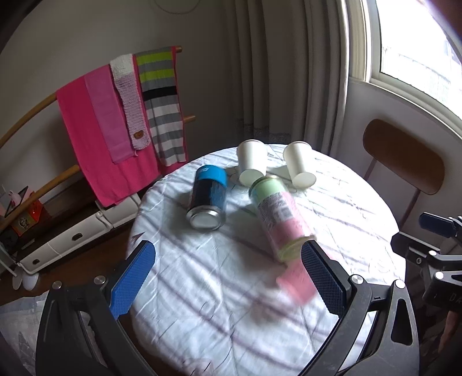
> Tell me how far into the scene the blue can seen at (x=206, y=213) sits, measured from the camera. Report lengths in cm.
Around 27.1 centimeters
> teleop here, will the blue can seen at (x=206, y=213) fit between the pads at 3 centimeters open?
No
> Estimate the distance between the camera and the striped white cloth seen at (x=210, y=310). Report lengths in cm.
Around 19.8 centimeters
